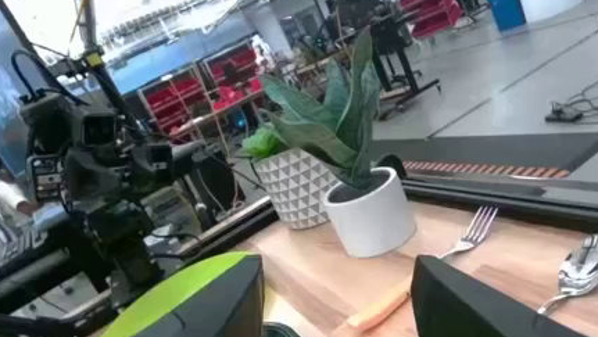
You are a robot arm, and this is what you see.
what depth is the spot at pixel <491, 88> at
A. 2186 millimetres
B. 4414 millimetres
B.
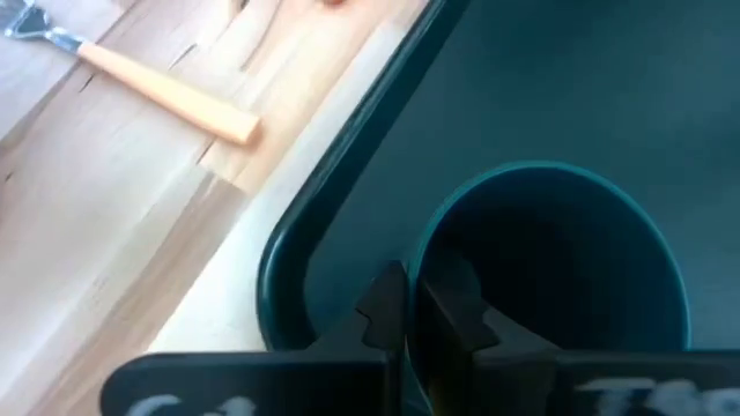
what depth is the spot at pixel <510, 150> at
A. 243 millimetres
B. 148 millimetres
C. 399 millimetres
A.
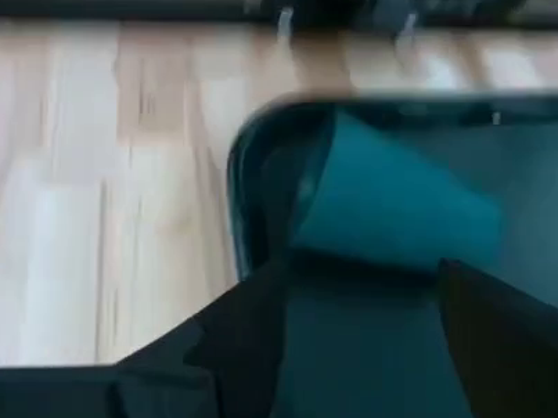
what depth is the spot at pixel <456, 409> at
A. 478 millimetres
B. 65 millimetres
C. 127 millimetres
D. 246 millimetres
D.
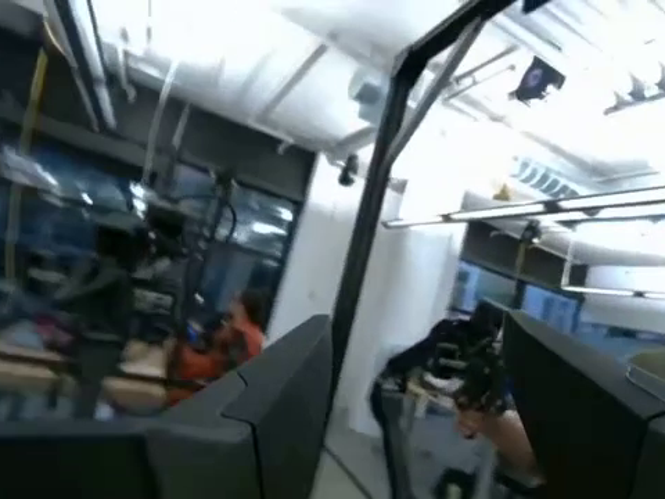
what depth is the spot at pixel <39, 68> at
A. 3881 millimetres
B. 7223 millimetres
A.
